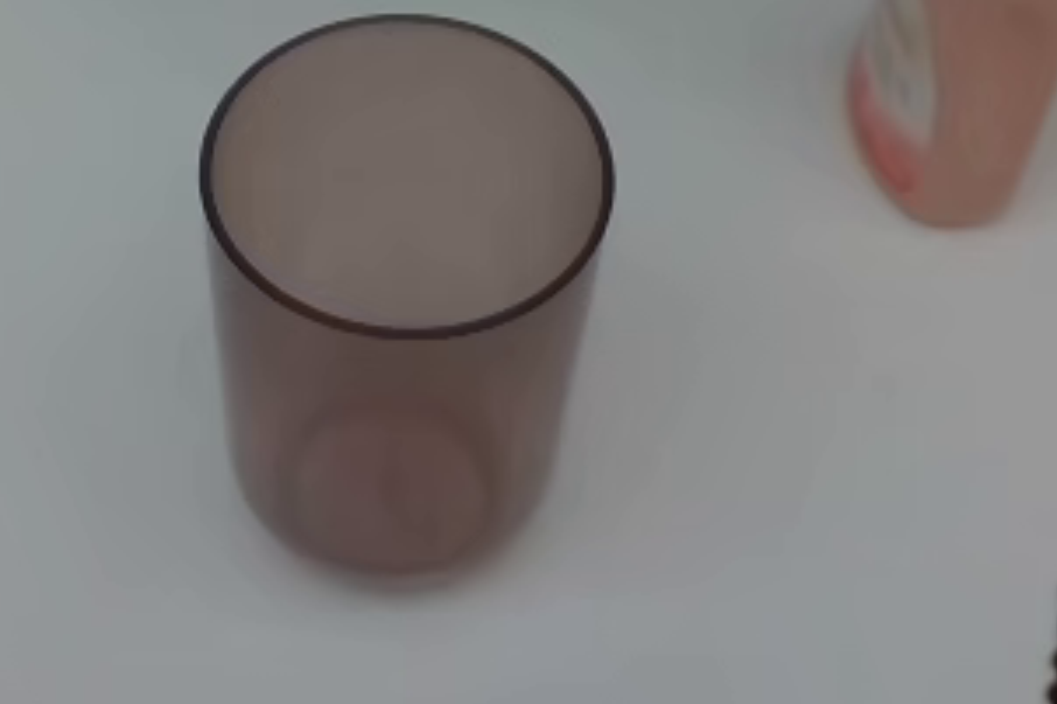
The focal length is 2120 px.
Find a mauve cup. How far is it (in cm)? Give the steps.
Pixel: (411, 176)
Endpoints: (406, 19), (406, 576)
Span in pixels = 576 - 19 = 557 px
Actual span: about 10.5 cm
Distance from the camera = focal length * actual span / span in pixels = 2120 * 10.5 / 557 = 40.0 cm
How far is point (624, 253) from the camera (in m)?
0.466
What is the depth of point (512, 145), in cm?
38.3
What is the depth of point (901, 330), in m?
0.455
